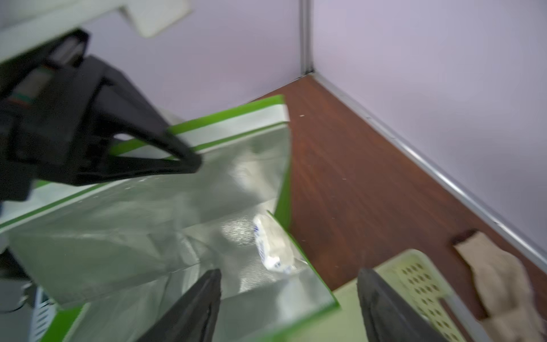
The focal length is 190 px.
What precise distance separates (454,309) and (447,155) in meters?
0.295

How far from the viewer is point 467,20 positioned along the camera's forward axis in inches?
11.79

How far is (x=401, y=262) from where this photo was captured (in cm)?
30.9

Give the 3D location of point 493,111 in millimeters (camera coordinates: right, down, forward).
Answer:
(357, -94, 320)

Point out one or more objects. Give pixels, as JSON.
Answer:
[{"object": "white ice pack", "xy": [274, 248]}]

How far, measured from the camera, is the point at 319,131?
1.853 feet

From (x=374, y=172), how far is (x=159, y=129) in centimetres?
46.1

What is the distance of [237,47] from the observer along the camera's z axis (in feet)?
1.915

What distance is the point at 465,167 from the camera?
398 millimetres

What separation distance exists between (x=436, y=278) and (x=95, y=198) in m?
0.407

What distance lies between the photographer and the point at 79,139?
0.103 metres

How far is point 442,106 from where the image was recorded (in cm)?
38.5

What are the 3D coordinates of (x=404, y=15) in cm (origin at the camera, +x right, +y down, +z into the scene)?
(24.2, -28.5, 37.3)

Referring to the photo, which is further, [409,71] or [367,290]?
[409,71]

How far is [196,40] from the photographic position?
1.710 feet

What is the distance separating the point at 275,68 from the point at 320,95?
190 millimetres

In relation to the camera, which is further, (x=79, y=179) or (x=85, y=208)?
(x=85, y=208)

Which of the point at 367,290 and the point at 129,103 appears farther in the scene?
the point at 129,103
